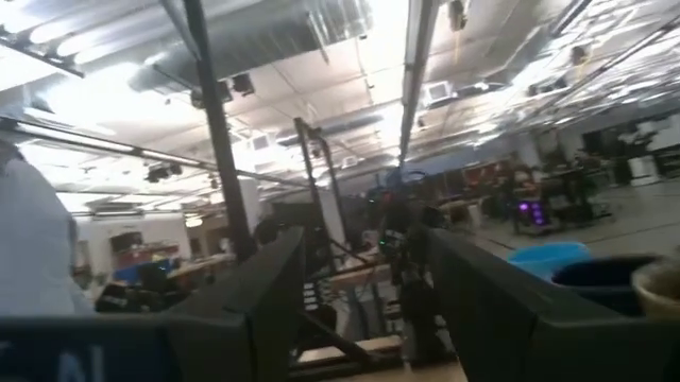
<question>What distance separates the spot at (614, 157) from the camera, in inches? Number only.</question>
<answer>193.4</answer>
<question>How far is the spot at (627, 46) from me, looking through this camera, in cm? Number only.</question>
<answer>420.3</answer>
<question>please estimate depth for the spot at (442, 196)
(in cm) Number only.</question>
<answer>504.6</answer>
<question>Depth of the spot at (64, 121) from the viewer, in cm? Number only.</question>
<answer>278.6</answer>
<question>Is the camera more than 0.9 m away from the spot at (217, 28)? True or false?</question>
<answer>true</answer>
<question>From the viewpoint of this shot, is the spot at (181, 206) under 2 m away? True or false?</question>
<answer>false</answer>
